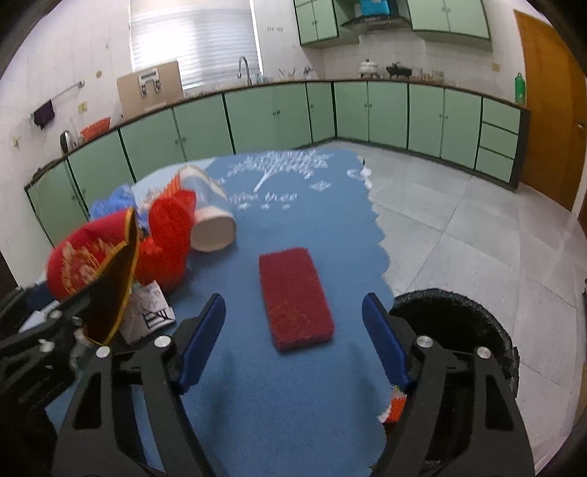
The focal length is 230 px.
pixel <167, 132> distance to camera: 1.327m.
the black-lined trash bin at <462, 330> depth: 0.339m.
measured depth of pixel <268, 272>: 0.170m.
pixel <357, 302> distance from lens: 0.159m.
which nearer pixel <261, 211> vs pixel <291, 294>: Pixel <291, 294>.
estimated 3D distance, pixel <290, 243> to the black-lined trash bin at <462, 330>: 0.413m.
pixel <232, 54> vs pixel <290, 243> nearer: Pixel <290, 243>.
